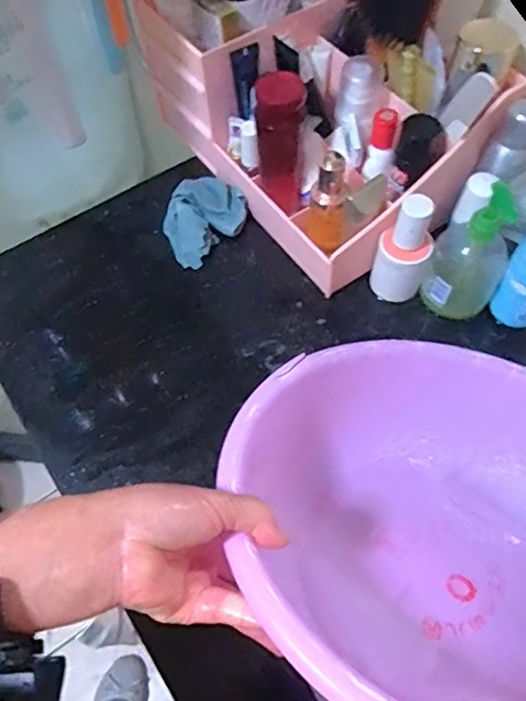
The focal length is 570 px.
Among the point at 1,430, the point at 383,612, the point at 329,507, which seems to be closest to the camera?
the point at 383,612

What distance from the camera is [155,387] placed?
565mm

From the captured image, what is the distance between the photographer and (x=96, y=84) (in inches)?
54.85

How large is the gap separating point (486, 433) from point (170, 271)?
36.1 centimetres

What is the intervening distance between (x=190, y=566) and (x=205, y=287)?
349mm

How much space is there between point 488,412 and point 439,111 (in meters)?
0.279

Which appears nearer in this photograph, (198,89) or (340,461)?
(340,461)

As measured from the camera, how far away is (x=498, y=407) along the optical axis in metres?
0.515

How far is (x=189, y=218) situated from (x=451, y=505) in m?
0.397

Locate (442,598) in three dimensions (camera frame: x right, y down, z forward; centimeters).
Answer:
(13.5, 18.7, 43.2)

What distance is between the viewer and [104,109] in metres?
1.476

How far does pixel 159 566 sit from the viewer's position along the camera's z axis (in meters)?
0.298

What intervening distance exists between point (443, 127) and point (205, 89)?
0.237 meters

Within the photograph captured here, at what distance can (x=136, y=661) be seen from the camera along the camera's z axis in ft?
3.596

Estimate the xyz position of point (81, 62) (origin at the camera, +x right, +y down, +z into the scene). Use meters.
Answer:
(-0.412, -0.653, 1.311)

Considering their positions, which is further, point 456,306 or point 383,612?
point 456,306

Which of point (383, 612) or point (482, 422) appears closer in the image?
point (383, 612)

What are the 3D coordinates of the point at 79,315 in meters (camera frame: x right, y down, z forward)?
(-0.194, -0.036, 0.608)

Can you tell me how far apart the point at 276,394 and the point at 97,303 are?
0.269 m

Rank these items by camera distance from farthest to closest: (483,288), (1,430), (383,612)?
(1,430), (483,288), (383,612)

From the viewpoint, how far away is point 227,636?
541 millimetres

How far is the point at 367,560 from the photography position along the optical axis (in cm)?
44.8

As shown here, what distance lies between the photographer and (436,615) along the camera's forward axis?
1.377 ft
